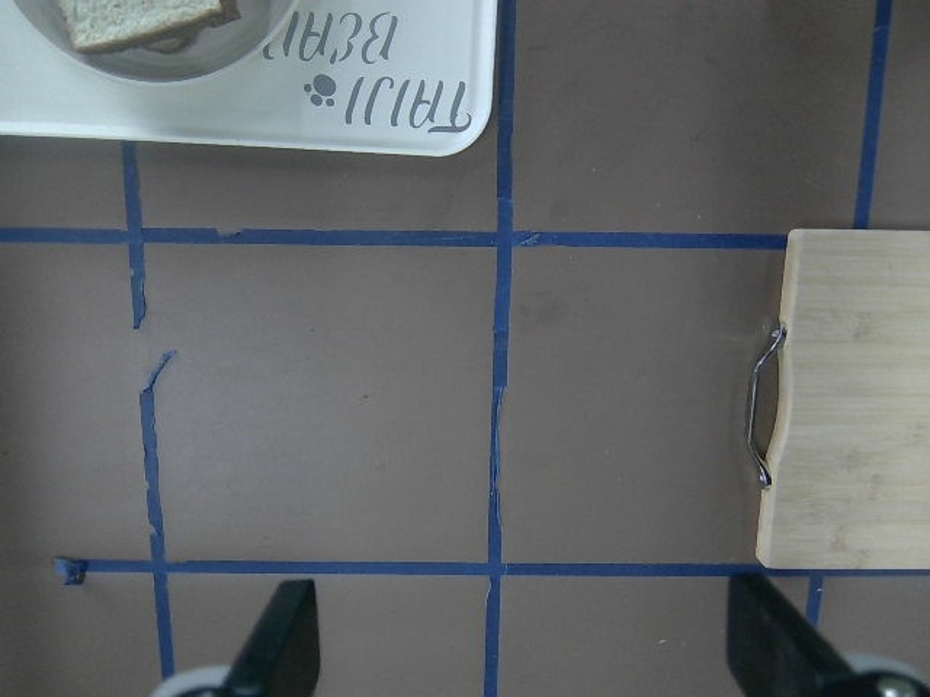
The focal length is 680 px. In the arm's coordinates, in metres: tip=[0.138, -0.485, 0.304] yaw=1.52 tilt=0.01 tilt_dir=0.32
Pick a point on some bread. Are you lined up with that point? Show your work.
Bread: pixel (102, 25)
Spot straight below the gripper: (484, 378)
Gap right in the image ≈ -0.220 m
Gap up in the image ≈ 0.221 m
Image right, in the arm's axes = (cos(yaw), sin(yaw)) = (cos(1.52), sin(1.52)) = (0.051, 0.999)
Image up, in the arm's axes = (-sin(yaw), cos(yaw)) = (-0.999, 0.051)
Move = gap right * image right + gap up * image up = -0.220 * (0.051, 0.999) + 0.221 * (-0.999, 0.051) = (-0.232, -0.209) m
Goal = tip + move = (0.138, -0.485) + (-0.232, -0.209) = (-0.094, -0.694) m
Length of the move = sqrt((-0.232)^2 + (-0.209)^2) = 0.312 m
Lined up (within 0.02 m)? 0.312 >= 0.02, so no
